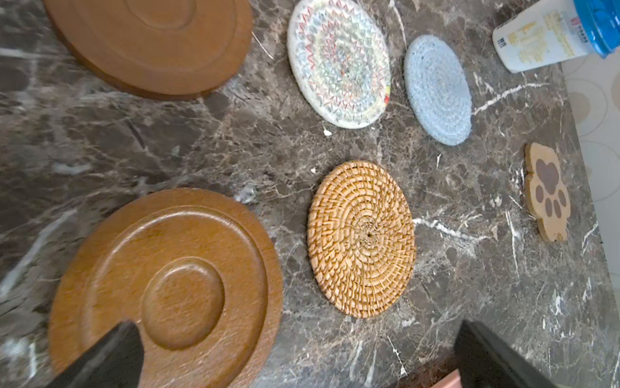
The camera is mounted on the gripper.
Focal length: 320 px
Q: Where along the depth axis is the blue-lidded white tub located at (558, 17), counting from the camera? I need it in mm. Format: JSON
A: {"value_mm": 345}
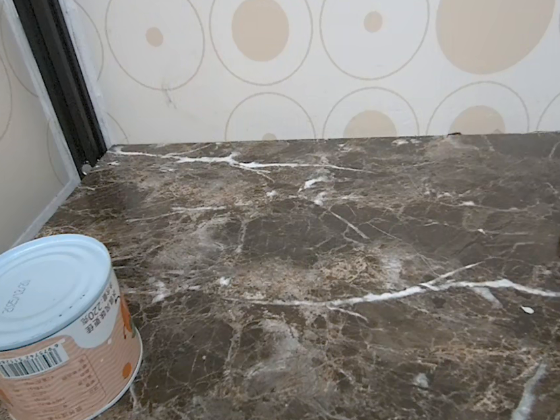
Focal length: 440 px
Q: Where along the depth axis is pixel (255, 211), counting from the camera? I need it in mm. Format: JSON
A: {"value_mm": 365}
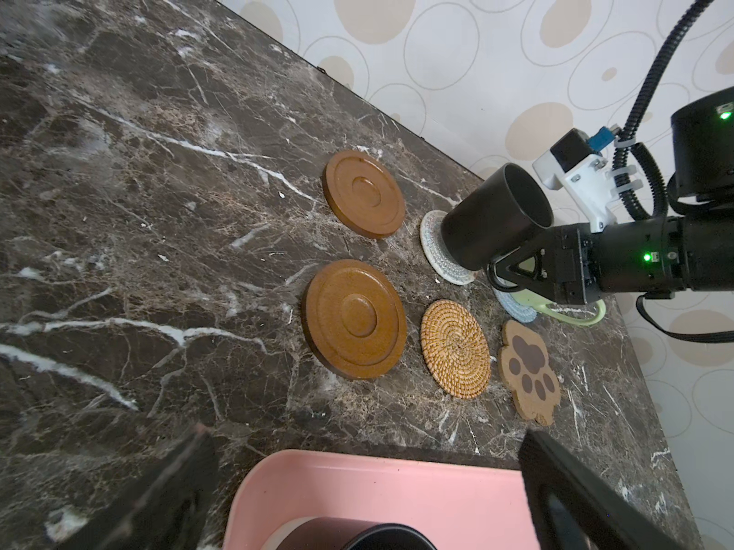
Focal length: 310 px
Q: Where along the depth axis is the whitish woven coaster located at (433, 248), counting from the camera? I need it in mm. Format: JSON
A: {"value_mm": 392}
